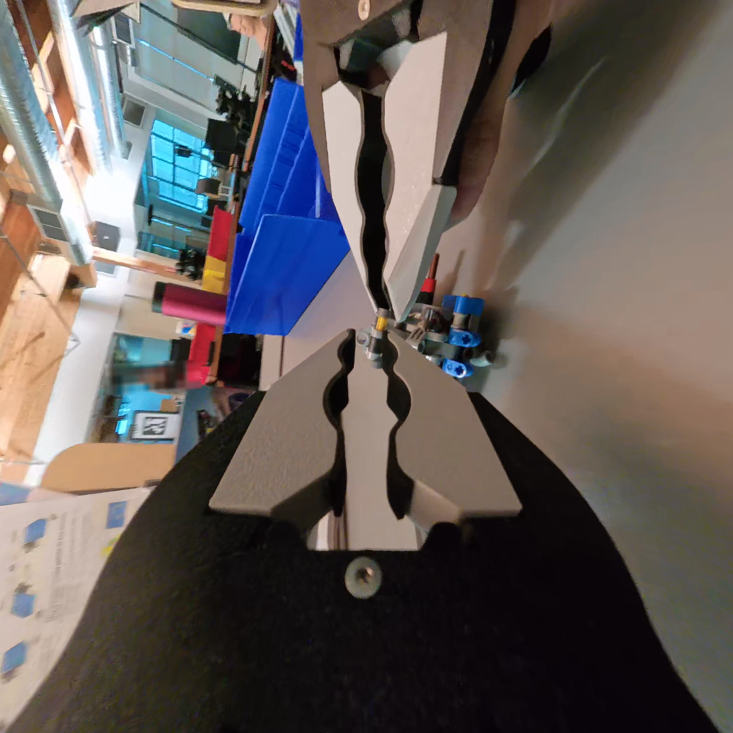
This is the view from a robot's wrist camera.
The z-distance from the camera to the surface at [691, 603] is 4 in.
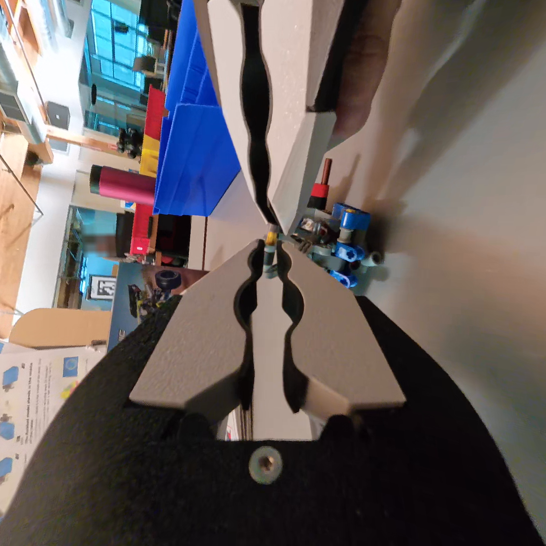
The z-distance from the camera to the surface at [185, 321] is 3 in.
